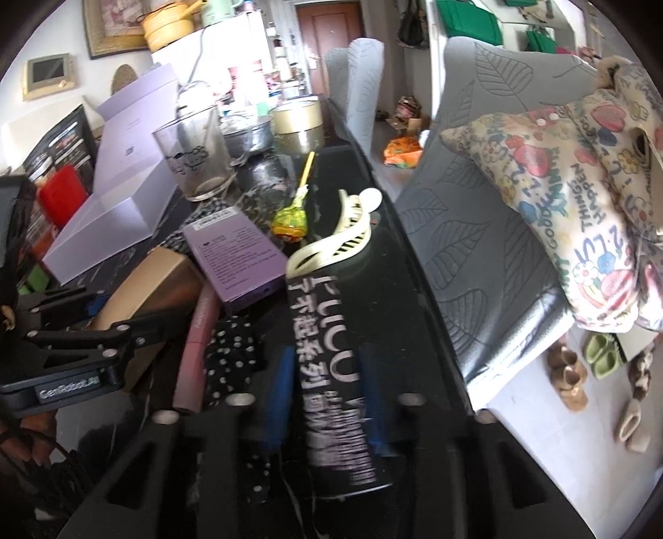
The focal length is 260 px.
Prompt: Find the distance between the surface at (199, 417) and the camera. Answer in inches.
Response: Around 2.7 in.

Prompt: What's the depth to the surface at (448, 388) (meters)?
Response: Roughly 0.112 m.

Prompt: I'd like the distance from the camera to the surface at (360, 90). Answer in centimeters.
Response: The surface at (360, 90) sits about 45.2 cm away.

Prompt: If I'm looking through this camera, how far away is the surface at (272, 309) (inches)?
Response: Maybe 6.3 in.

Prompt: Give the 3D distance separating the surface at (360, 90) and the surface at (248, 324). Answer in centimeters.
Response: 57.1 cm or so.

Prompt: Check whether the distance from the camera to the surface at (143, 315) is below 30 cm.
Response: yes

